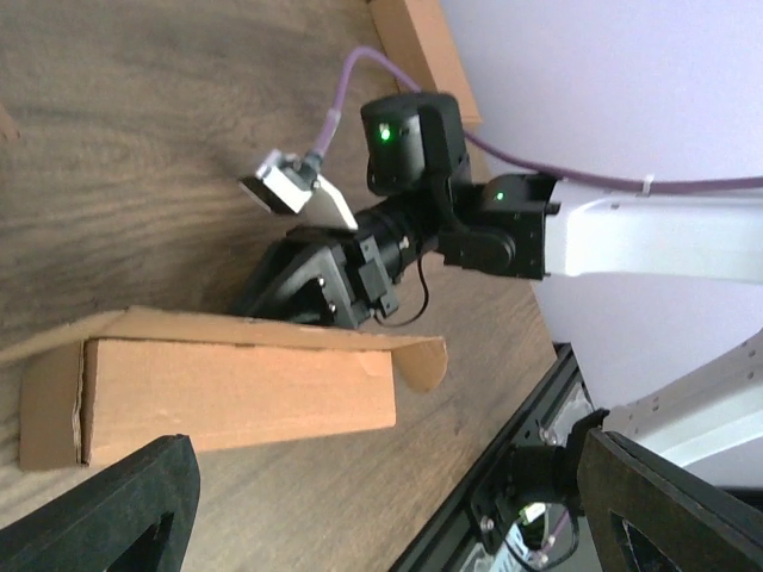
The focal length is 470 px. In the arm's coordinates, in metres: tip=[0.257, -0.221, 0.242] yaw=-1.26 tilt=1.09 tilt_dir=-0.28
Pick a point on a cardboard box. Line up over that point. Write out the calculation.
Cardboard box: at (115, 380)
Spot straight below the gripper: (63, 473)
Gap right in the image ≈ -0.014 m (as if seen from straight overhead; perspective puts the point's pixel right of the landing spot)
Gap up in the image ≈ 0.034 m
Image right, in the arm's axes = (cos(yaw), sin(yaw)) = (cos(-1.26), sin(-1.26)) = (0.306, -0.952)
Image up, in the arm's axes = (-sin(yaw), cos(yaw)) = (0.952, 0.306)
Move = gap right × image right + gap up × image up = -0.014 × (0.306, -0.952) + 0.034 × (0.952, 0.306) = (0.028, 0.024) m
Goal = tip + move = (0.257, -0.221) + (0.028, 0.024) = (0.285, -0.197) m
Length of the move = √(0.028² + 0.024²) = 0.037 m
Lined up to begin with (within 0.02 m)? 0.037 ≥ 0.02, so no
